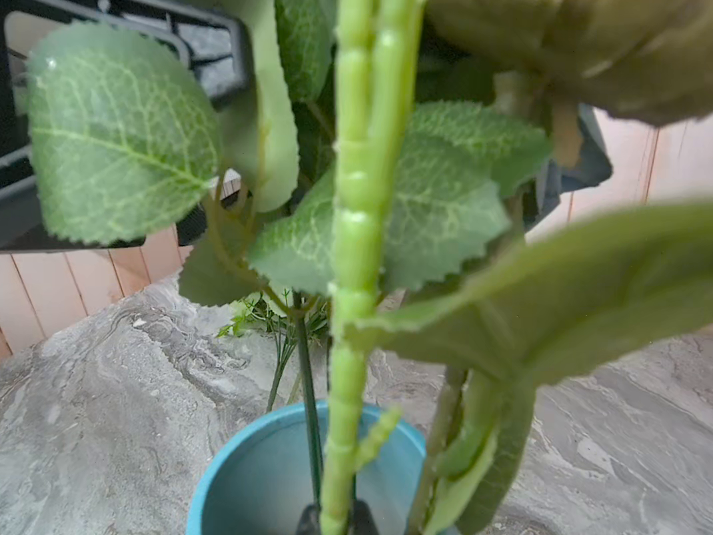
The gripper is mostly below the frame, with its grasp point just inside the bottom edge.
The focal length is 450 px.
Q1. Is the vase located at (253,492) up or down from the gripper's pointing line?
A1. Move the gripper down.

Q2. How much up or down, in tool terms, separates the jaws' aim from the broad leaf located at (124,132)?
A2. Target offset 7.3 centimetres up.

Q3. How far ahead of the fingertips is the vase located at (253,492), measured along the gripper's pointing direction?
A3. 3.3 centimetres forward.

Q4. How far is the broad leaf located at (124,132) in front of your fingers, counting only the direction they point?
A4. Approximately 1.9 centimetres.

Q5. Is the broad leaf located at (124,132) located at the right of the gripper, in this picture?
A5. nope

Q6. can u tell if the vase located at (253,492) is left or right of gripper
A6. Going by the photo, left.

